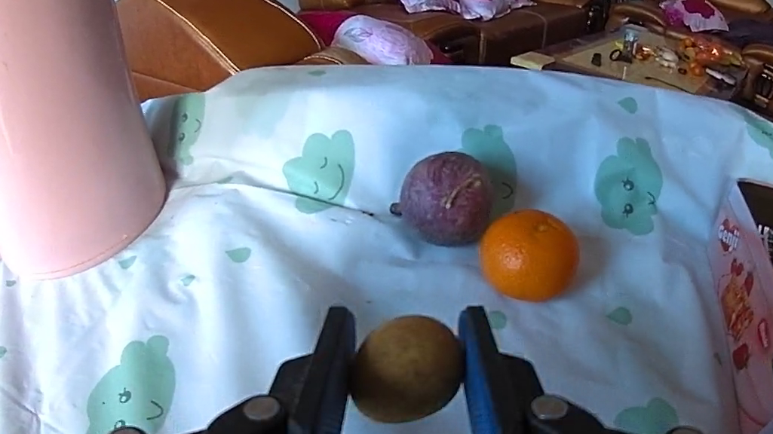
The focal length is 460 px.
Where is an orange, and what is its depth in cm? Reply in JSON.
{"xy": [529, 249], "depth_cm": 20.1}
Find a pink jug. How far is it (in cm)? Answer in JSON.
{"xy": [30, 31], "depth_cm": 16.4}
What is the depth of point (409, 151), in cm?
27.6
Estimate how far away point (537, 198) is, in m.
0.267
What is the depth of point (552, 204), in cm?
26.5
